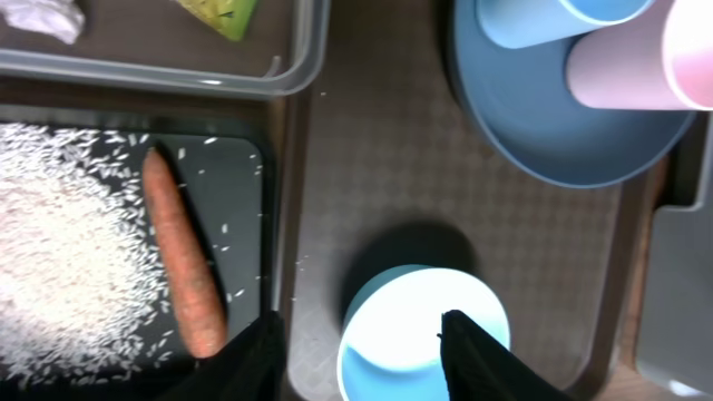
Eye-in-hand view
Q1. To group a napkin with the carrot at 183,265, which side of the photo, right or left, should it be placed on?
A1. left

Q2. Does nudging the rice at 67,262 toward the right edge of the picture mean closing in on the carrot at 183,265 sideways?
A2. yes

